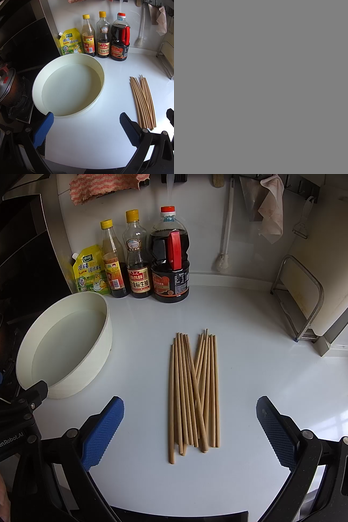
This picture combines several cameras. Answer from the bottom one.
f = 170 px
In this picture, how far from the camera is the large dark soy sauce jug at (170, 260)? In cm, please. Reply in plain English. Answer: From where the picture was taken, the large dark soy sauce jug at (170, 260) is about 34.6 cm away.
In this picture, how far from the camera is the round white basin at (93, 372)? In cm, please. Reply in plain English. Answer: From where the picture was taken, the round white basin at (93, 372) is about 29.2 cm away.
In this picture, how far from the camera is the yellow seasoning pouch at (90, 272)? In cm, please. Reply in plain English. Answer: From where the picture was taken, the yellow seasoning pouch at (90, 272) is about 44.8 cm away.
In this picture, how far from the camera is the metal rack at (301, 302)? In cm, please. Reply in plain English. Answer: From where the picture was taken, the metal rack at (301, 302) is about 31.4 cm away.
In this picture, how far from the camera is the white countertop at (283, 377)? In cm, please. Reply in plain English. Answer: From where the picture was taken, the white countertop at (283, 377) is about 29.3 cm away.
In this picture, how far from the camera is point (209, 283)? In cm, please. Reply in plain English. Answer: From where the picture was taken, point (209, 283) is about 48.5 cm away.
